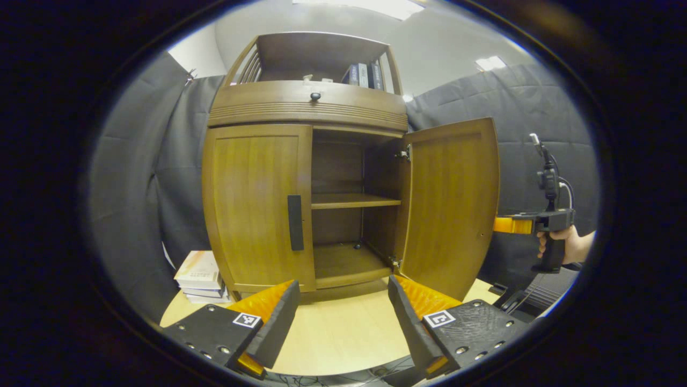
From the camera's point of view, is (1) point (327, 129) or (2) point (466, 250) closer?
(2) point (466, 250)

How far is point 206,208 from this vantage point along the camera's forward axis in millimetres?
335

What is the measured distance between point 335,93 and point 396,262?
2.094 feet

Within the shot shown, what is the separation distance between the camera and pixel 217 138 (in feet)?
1.06

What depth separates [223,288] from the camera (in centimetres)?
40.6

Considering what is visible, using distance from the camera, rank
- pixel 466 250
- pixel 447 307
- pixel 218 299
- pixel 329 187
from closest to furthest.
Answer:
pixel 447 307 → pixel 466 250 → pixel 218 299 → pixel 329 187

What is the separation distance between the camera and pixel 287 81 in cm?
37.2

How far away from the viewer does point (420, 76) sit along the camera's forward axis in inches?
44.23

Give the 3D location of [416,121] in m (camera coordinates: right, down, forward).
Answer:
(0.622, -0.702, 1.214)

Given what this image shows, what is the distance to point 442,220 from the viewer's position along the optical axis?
13.97 inches

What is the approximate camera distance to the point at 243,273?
384 mm

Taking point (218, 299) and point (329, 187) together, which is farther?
point (329, 187)

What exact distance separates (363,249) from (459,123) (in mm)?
706

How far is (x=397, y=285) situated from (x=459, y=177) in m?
0.30

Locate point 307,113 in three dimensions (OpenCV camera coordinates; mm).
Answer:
(-91, -245, 401)

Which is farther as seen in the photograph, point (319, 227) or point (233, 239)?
point (319, 227)

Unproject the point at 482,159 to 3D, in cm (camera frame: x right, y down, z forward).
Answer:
(26.8, -7.7, 24.0)

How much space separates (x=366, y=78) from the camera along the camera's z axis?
548 mm

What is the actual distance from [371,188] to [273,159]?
0.48m

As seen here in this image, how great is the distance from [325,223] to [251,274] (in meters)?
0.49

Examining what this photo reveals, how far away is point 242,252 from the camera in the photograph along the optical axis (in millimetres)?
380

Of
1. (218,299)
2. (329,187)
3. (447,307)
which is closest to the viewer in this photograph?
(447,307)

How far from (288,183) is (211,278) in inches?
18.70
